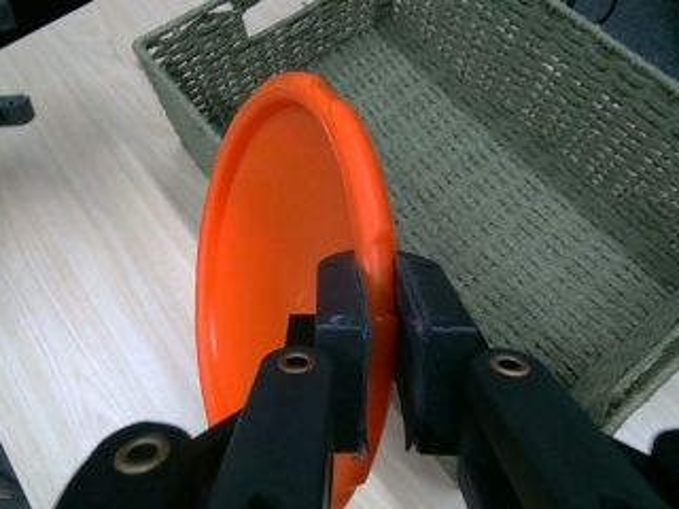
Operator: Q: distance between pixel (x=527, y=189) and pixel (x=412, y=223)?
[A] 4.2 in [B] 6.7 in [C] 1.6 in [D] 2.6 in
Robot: A
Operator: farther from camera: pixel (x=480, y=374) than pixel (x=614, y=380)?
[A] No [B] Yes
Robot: A
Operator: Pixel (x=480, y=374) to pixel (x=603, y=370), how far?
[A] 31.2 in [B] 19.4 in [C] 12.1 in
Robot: C
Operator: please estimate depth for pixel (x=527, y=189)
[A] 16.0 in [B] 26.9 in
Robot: A
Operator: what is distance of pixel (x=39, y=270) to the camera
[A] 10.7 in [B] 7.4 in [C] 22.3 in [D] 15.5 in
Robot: D
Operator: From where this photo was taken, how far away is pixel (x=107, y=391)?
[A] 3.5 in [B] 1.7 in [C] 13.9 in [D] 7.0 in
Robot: C
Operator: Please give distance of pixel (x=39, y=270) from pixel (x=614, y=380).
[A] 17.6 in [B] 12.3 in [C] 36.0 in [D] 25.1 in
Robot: A
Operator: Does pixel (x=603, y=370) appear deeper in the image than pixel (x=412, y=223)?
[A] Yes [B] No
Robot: B
